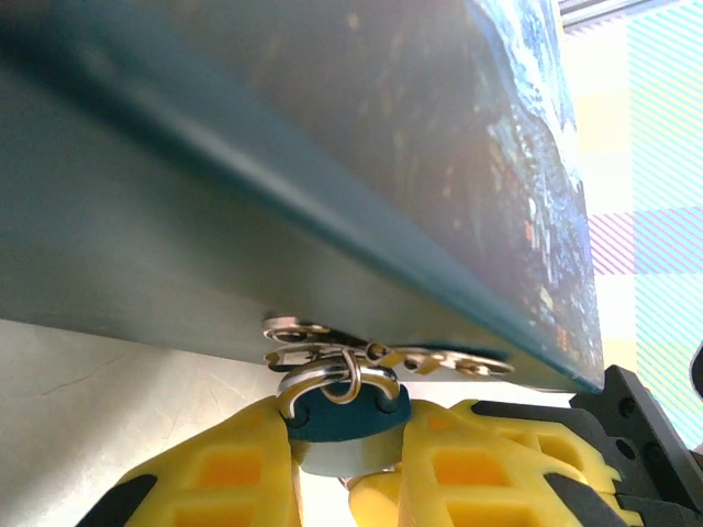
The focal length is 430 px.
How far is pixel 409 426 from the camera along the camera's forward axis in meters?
0.079

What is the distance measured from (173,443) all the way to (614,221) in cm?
65.5

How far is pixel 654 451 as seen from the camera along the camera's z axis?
4.84 inches

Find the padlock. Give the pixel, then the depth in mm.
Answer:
(330,421), 81 mm

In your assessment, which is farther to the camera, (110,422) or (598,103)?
(598,103)

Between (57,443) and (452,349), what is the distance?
0.081m

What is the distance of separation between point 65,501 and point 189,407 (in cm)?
3.2

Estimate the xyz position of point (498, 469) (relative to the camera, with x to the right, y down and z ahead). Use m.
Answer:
(0.024, 0.032, 0.066)

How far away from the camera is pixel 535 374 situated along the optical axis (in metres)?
0.086

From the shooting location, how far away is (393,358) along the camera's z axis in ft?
0.256

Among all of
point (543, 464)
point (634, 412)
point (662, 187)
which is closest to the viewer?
point (543, 464)

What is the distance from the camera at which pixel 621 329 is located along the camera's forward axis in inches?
23.18

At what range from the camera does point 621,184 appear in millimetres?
596

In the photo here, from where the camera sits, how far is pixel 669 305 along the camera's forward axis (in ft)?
1.832

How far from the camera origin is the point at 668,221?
0.563 m

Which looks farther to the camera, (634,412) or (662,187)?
(662,187)

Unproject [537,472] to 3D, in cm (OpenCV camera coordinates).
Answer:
(2.8, 3.1, 6.3)

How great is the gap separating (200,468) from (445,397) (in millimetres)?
206
